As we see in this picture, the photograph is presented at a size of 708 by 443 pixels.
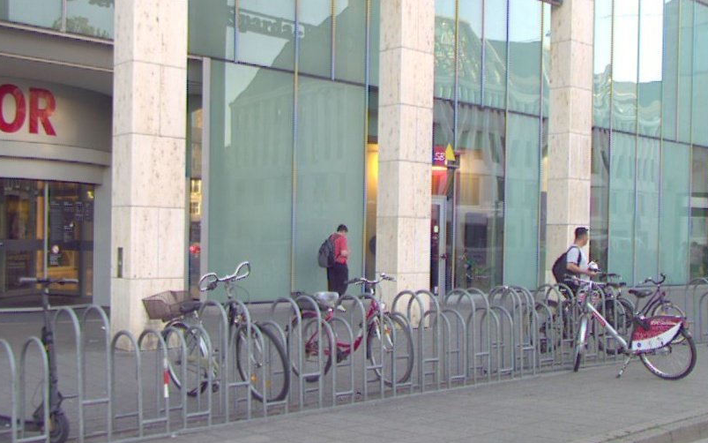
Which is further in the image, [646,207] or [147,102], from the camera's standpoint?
[646,207]

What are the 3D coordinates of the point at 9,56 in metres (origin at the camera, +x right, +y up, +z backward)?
(-5.66, 2.61, -14.02)

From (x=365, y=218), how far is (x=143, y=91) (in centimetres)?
820

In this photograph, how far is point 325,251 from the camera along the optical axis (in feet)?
56.4

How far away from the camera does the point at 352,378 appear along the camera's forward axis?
9.38 m

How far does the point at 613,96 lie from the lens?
2581 cm

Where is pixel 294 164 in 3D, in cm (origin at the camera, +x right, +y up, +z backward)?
(-120, 108, -1736)

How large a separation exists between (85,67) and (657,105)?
1874 centimetres

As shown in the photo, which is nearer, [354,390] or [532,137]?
[354,390]

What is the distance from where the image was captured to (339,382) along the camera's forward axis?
333 inches

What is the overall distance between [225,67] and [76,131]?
10.1 ft

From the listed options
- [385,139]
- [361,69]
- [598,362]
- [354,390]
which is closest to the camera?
[354,390]

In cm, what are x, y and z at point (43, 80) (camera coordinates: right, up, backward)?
(-573, 250, -1578)

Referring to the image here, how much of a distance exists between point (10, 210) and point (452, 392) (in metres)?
14.0

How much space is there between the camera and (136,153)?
11198 millimetres

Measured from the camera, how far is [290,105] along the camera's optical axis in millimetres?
17311

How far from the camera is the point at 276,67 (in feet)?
55.9

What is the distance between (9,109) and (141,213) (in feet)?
18.6

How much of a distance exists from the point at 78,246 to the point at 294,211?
4340 millimetres

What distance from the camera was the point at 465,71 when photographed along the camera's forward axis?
69.3ft

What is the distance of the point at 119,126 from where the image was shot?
11.4 meters

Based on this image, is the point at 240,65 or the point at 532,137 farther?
the point at 532,137

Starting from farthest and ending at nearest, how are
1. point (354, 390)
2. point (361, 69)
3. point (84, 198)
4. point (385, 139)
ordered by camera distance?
1. point (361, 69)
2. point (84, 198)
3. point (385, 139)
4. point (354, 390)
